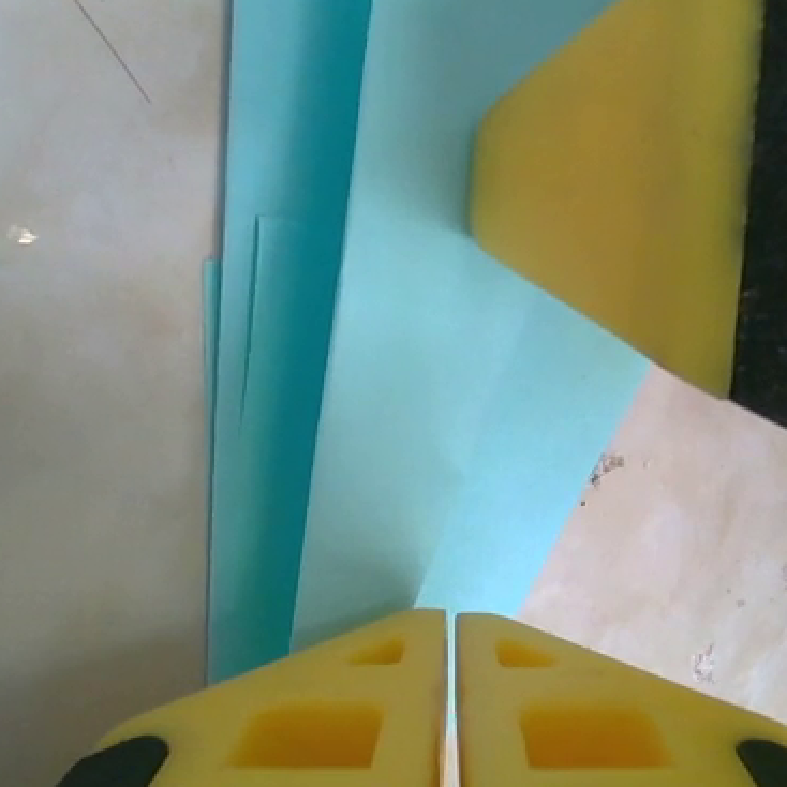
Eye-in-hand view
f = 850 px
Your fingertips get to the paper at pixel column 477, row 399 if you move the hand 0.00 m right, 0.02 m up and 0.03 m forward.
